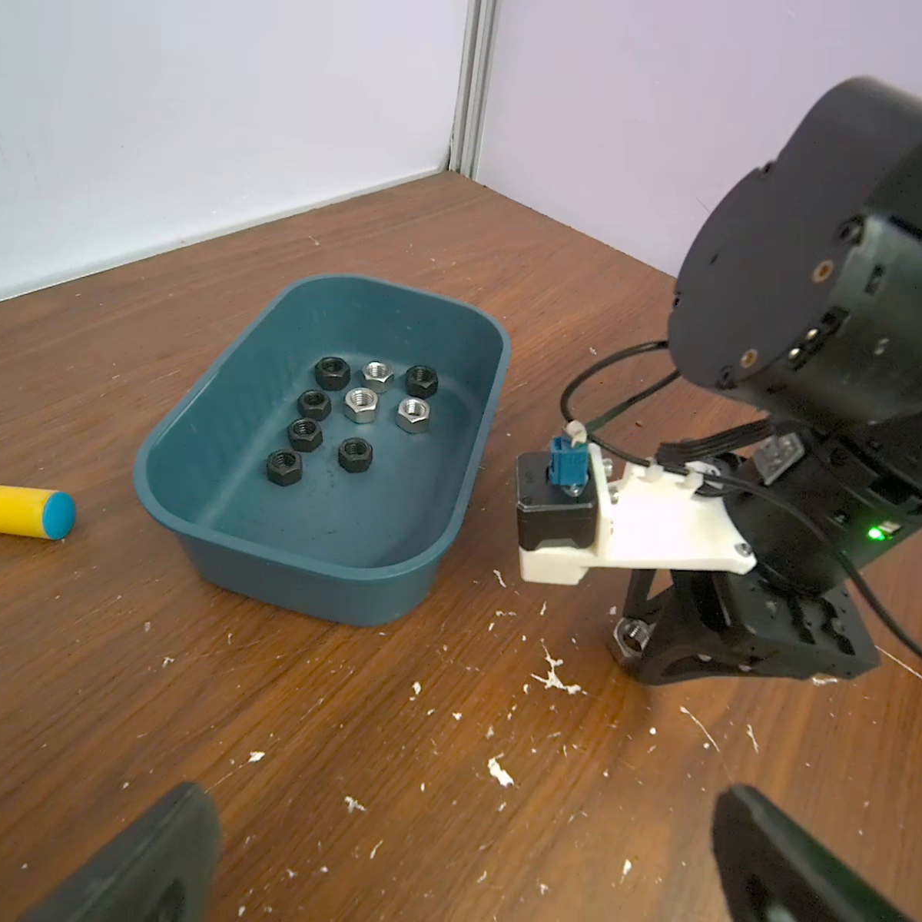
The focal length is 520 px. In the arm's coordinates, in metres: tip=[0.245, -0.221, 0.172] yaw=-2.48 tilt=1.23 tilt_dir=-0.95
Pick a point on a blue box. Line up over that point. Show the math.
Blue box: at (276, 575)
Where the gripper would land: below the picture
Offset right in the picture ≈ -0.071 m
Offset up in the picture ≈ 0.115 m
Picture right, in the arm's axes = (cos(yaw), sin(yaw)) = (cos(-2.48), sin(-2.48)) = (-0.789, -0.614)
Picture up, in the arm's axes = (-sin(yaw), cos(yaw)) = (0.614, -0.789)
Move = offset right * picture right + offset up * picture up = -0.071 * (-0.789, -0.614) + 0.115 * (0.614, -0.789) = (0.127, -0.047) m
Target = tip + move = (0.245, -0.221) + (0.127, -0.047) = (0.372, -0.268) m
Length of the move = sqrt(0.127^2 + (-0.047)^2) = 0.135 m
Lined up before moving (within 0.02 m)? 0.135 >= 0.02, so no
